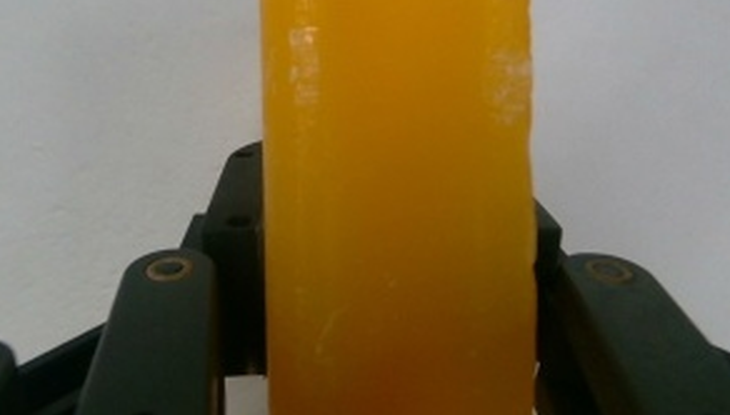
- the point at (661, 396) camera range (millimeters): 58
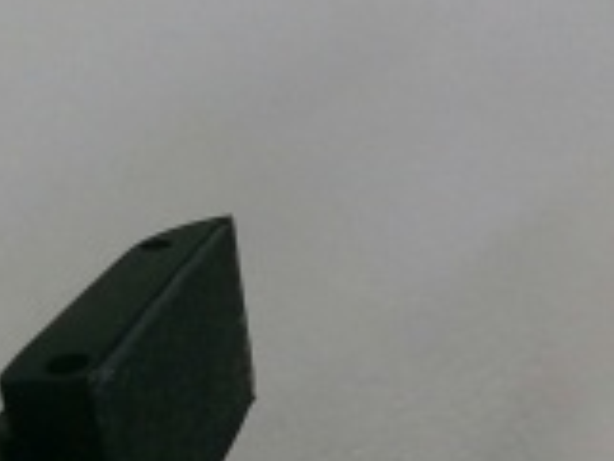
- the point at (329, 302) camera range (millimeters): 189
